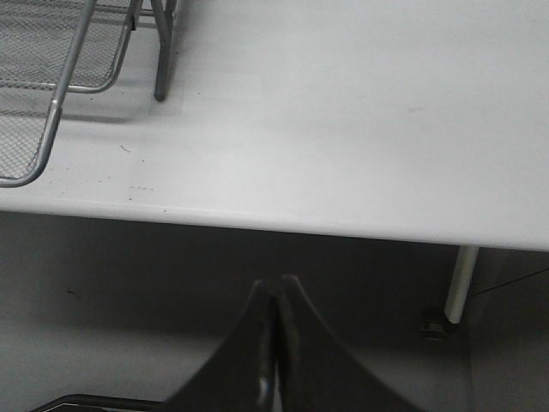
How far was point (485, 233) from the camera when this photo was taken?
0.362 metres

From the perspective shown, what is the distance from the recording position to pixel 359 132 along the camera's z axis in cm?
39.5

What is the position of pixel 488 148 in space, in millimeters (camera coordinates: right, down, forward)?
(199, -43, 390)

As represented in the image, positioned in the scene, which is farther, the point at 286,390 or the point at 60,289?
the point at 60,289

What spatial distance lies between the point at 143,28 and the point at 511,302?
2.322 feet

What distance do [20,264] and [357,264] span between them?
86.9 centimetres

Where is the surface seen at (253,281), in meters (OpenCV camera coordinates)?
(-0.047, 0.217, 1.078)

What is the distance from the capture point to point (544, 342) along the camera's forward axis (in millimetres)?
631

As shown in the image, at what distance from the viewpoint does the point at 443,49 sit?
433 millimetres

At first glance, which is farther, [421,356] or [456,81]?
[421,356]

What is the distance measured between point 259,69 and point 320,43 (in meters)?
0.070

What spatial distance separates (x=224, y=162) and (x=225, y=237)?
747 mm

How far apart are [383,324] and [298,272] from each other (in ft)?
0.784

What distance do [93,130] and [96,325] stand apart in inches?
31.39

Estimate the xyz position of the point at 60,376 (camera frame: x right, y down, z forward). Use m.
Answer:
(-0.496, 0.422, 0.999)

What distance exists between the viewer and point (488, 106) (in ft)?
1.339

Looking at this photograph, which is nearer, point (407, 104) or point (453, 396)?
point (407, 104)

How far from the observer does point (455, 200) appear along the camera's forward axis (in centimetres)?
37.1

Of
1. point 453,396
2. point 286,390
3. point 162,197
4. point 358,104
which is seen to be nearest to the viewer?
point 286,390

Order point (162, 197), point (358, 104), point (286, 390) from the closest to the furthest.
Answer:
point (286, 390) < point (162, 197) < point (358, 104)

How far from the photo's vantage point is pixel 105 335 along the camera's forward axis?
103.4cm

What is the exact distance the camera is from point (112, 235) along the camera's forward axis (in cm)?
111.6

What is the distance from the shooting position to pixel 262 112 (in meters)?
0.401
